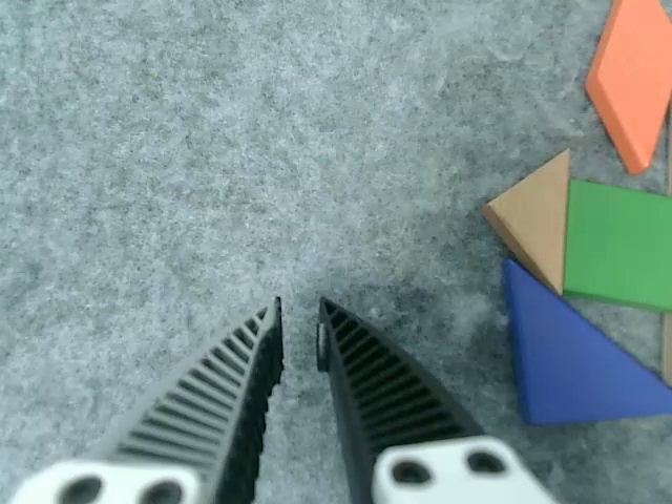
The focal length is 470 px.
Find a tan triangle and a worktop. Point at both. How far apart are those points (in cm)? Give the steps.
Tan triangle: at (536, 215), depth ≈ 14.6 cm
Worktop: at (159, 126), depth ≈ 16.6 cm
Difference in the image plane ≈ 12.7 cm
Depth difference = 16.6 - 14.6 = 2.0 cm
Total distance = sqrt(difference in the image plane^2 + depth difference^2) = sqrt(12.7^2 + 2.0^2) = 12.9 cm
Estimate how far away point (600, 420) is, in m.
0.134
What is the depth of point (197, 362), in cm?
10.3
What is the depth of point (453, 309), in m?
0.150
